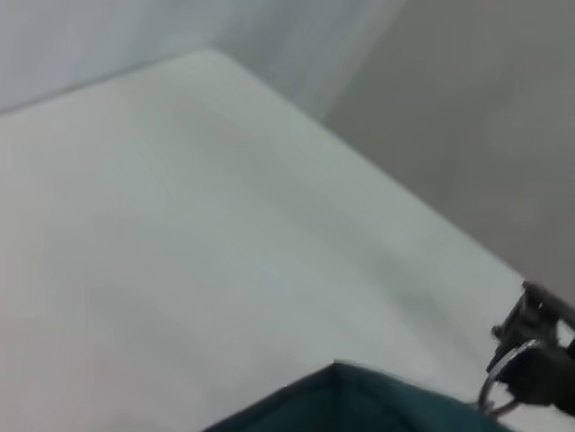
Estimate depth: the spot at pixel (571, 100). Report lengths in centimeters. The spot at pixel (571, 100) sits about 147.7 cm away.
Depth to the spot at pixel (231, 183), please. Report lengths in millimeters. Roughly 653 mm from the viewpoint.
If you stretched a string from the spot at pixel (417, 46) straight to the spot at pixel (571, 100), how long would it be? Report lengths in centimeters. About 26.8 cm, straight-line.
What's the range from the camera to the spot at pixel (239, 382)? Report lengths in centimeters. The depth is 50.7 cm.
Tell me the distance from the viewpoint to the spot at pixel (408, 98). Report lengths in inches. It's 61.2 in away.
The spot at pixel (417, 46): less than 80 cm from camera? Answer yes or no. no
